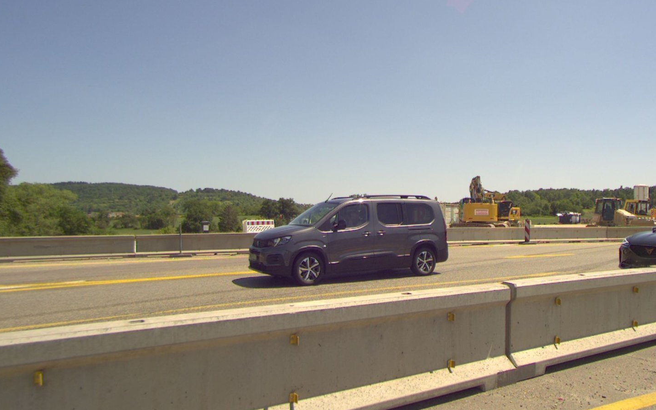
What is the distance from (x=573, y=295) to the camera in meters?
4.32

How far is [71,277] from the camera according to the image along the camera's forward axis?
9944 mm

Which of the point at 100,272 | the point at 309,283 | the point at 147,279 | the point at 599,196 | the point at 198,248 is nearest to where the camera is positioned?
the point at 309,283

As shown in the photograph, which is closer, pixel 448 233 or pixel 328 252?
pixel 328 252

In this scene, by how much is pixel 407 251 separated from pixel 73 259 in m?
11.1

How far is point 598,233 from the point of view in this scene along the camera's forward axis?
24.4 metres

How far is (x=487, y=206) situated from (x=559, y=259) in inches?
1078

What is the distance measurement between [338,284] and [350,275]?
1.18 metres

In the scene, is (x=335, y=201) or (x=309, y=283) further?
(x=335, y=201)

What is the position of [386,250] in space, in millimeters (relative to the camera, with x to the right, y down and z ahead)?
(1348, 1000, 10183)

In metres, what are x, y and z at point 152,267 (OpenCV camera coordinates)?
(-4.37, 1.49, 11.67)

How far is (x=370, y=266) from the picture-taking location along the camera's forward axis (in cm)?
1002

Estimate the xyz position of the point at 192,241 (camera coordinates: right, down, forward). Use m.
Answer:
(-5.14, 1.34, 17.72)

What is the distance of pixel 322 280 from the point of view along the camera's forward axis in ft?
30.8

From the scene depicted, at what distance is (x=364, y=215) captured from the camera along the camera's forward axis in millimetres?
10256

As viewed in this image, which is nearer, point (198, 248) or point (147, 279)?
point (147, 279)

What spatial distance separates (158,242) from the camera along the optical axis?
56.9ft

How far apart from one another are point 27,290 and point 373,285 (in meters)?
6.22

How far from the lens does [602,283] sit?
4.49 metres

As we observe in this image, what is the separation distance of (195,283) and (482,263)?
732 cm

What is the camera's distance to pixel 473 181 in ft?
138

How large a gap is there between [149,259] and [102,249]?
121 inches

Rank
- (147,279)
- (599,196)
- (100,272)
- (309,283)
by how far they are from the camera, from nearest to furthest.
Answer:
(309,283), (147,279), (100,272), (599,196)
